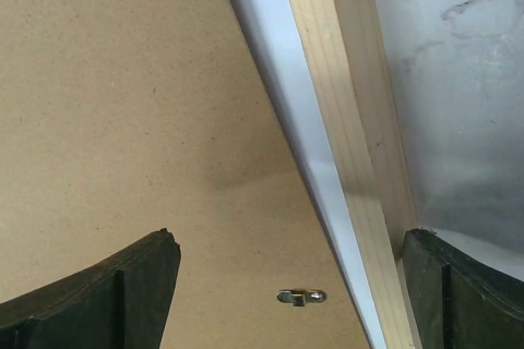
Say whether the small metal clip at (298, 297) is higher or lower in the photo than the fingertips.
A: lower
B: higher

A: lower

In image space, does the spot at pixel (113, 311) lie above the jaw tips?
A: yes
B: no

B: no

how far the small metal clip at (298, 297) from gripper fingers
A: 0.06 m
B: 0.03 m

A: 0.06 m

